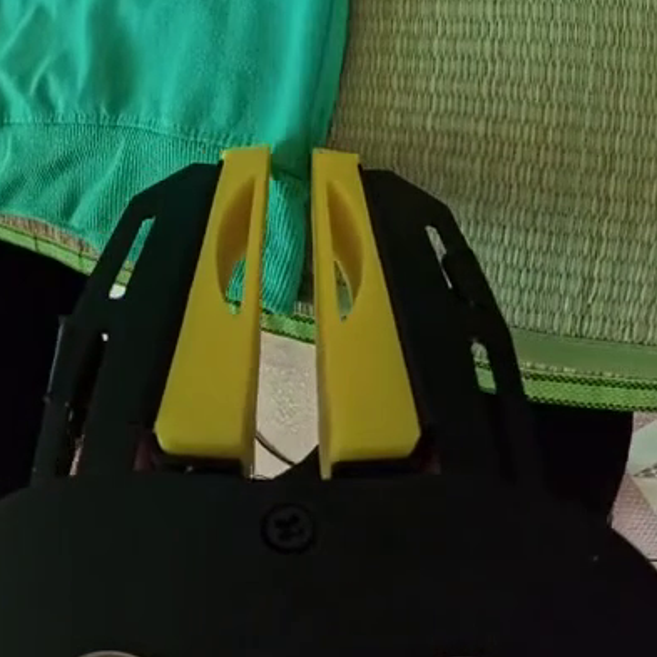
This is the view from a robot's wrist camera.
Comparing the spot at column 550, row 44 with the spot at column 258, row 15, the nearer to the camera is the spot at column 550, row 44.
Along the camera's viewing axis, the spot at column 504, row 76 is 154 millimetres out.
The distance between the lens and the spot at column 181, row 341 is 75 millimetres.
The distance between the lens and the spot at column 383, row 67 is 170 millimetres.
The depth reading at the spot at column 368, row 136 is 184 millimetres.
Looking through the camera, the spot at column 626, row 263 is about 167 millimetres away.
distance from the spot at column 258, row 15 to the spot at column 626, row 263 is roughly 187 millimetres
